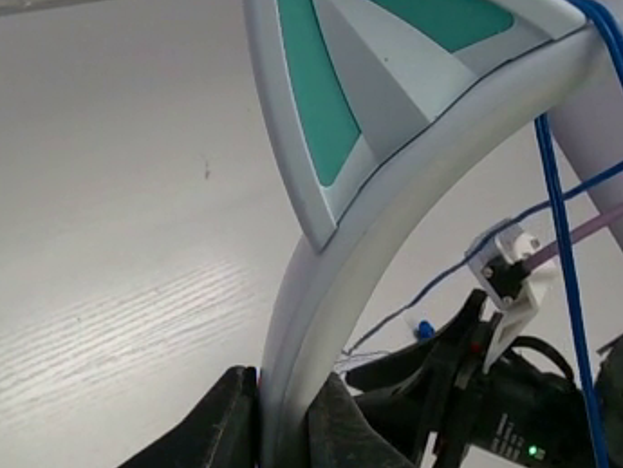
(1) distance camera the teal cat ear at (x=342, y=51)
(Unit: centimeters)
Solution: 11.0 centimeters
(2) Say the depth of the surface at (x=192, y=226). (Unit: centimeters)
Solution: 61.5 centimeters
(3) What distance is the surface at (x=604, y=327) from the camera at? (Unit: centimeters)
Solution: 77.6 centimeters
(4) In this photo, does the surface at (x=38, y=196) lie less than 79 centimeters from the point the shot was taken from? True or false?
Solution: true
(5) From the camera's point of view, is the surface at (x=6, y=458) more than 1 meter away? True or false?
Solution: false
